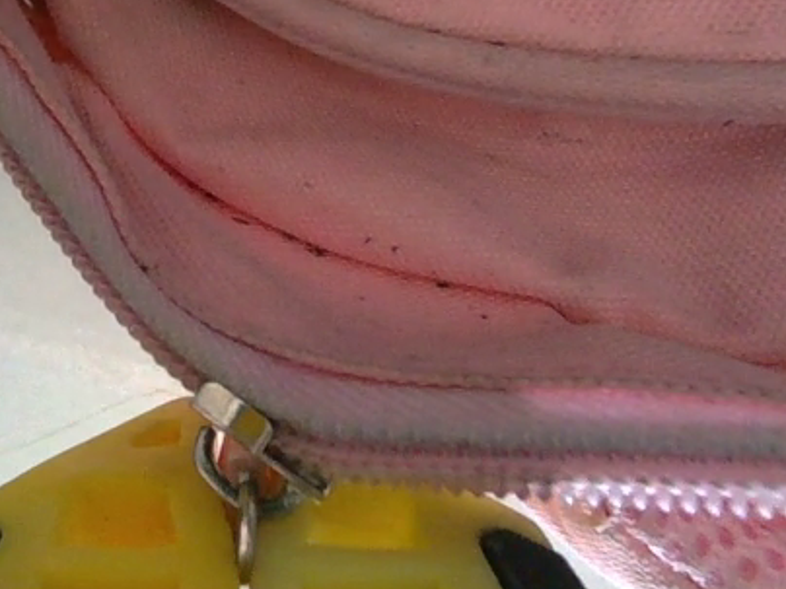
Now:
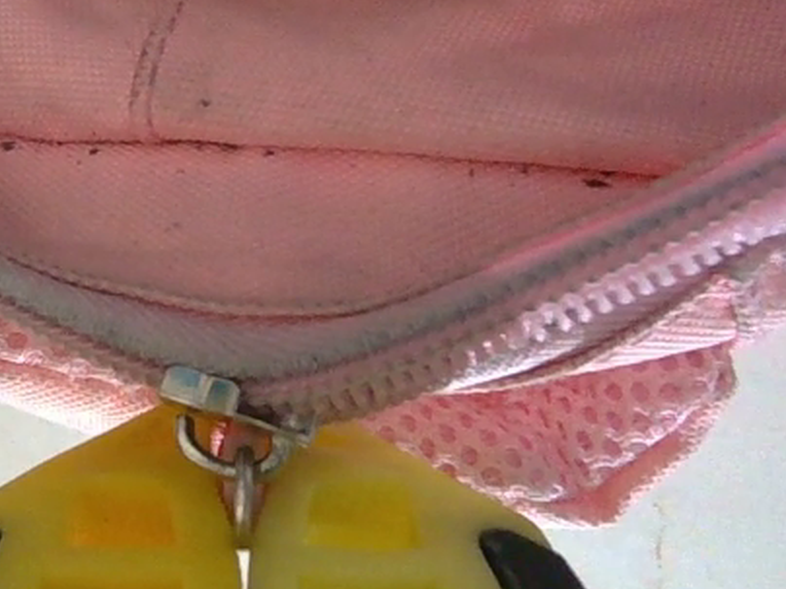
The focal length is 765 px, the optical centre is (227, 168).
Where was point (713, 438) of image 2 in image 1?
hidden
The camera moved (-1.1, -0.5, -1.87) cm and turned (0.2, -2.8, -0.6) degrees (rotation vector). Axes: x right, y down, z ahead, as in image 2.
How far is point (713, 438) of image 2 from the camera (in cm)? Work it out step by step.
In image 1: hidden, so can't triangulate
Depth by eye ≈ 16.5 cm
